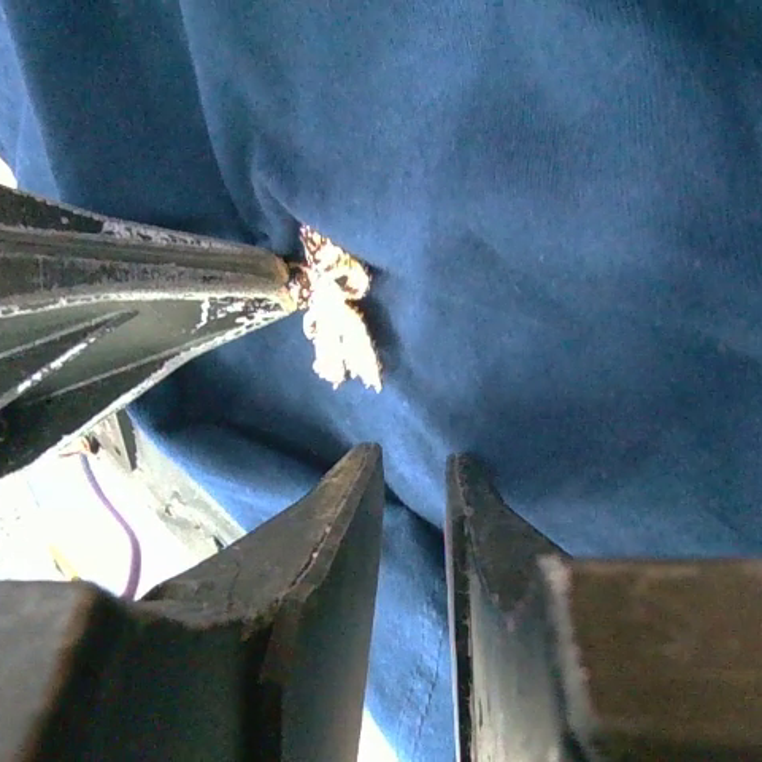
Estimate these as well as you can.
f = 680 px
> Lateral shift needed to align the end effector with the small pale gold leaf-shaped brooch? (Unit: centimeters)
left 1.8 cm
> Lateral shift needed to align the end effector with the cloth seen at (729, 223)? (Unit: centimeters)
right 4.0 cm
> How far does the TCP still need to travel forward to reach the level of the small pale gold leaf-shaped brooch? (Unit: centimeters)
3.0 cm
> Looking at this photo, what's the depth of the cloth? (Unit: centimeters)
8.0 cm
